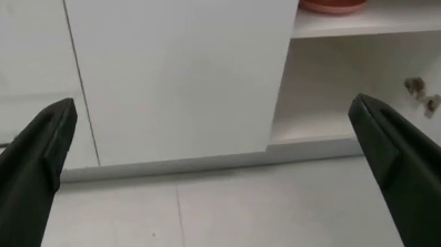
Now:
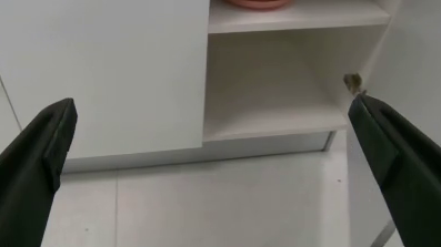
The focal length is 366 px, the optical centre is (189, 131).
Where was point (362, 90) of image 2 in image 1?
[427, 94]
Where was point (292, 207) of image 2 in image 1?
[356, 211]
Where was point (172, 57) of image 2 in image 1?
[252, 61]
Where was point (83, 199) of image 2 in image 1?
[147, 204]
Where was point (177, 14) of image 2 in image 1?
[264, 19]
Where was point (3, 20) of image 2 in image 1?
[96, 24]
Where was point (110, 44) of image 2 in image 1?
[196, 49]
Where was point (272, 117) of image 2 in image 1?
[331, 122]
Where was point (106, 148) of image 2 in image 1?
[174, 153]
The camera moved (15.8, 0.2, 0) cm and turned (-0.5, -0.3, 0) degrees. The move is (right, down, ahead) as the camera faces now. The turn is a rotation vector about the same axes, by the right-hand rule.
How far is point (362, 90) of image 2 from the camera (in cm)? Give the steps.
In image 1: (427, 94)
Lens distortion: small
Without the rotation = (427, 94) rotated by (0.5, 0.3, 0) degrees = (430, 91)
Shift in x = 430 - 362 = 68 px
Pixels from centre = 430 - 189 = 241 px
Depth = (focal length * move right - pixels from centre * move ahead) / shift = (366 * 15.8 - 241 * 0) / 68 = (5782.8 - 0) / 68 = 5782.8 / 68 = 85.0 cm
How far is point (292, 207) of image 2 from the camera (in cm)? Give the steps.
In image 1: (356, 211)
Lens distortion: small
Without the rotation = (356, 211) rotated by (0.5, 0.3, 0) degrees = (358, 208)
Shift in x = 358 - 292 = 66 px
Pixels from centre = 358 - 189 = 169 px
Depth = (focal length * move right - pixels from centre * move ahead) / shift = (366 * 15.8 - 169 * 0) / 66 = (5782.8 - 0) / 66 = 5782.8 / 66 = 87.6 cm
